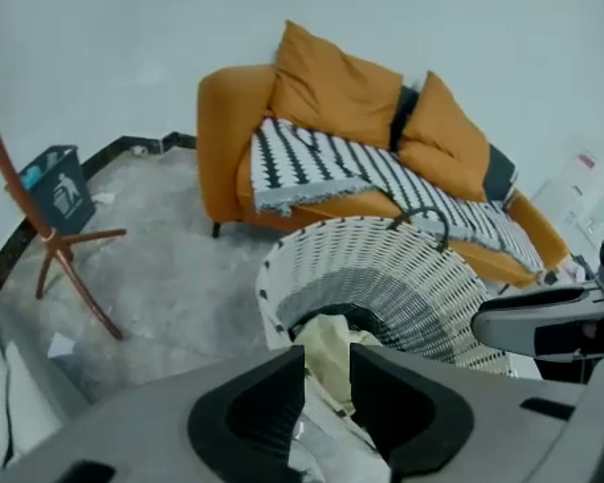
The basket at <407, 293> is at a depth of 16.9 in.
In this photo, of the surface at <338, 93> and the surface at <322, 192>, the one closer to the camera is the surface at <322, 192>.
From the viewpoint of this photo, the surface at <216, 212> is 21.3 in away.
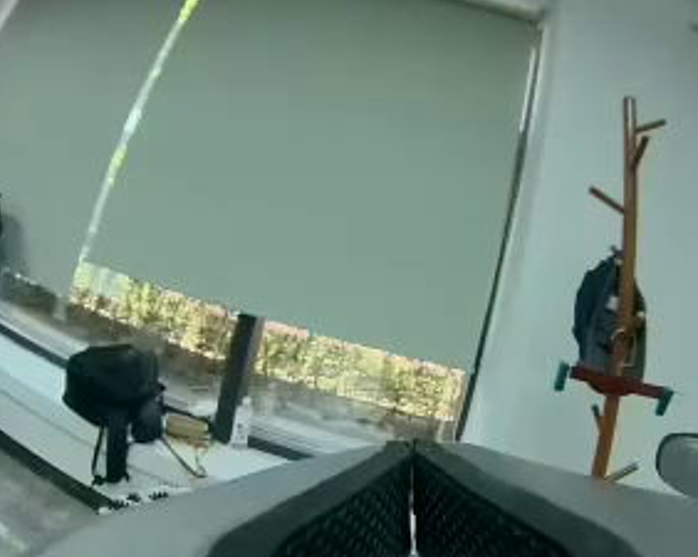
The wooden rack at <627, 271> is at a depth of 26.4 in.
From the viewpoint of this photo, the surface at <417, 419> is 60.8 in away.
